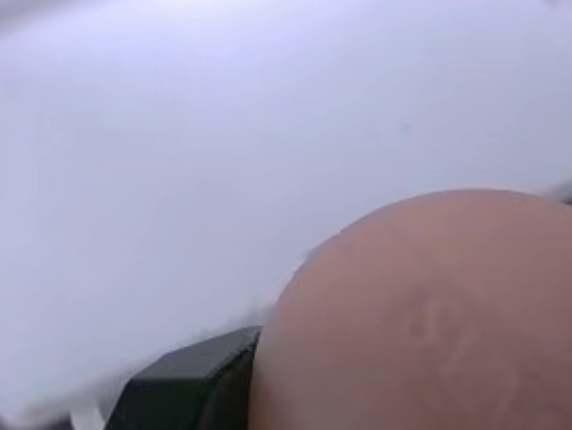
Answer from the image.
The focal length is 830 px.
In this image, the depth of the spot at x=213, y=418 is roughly 82 millimeters.
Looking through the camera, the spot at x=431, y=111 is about 187 millimeters away.
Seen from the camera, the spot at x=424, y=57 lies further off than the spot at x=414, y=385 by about 116 millimeters.
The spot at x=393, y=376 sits 86 millimeters from the camera.
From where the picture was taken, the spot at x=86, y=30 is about 230 millimeters away.
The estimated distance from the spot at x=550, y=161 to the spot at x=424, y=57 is 46 millimeters.
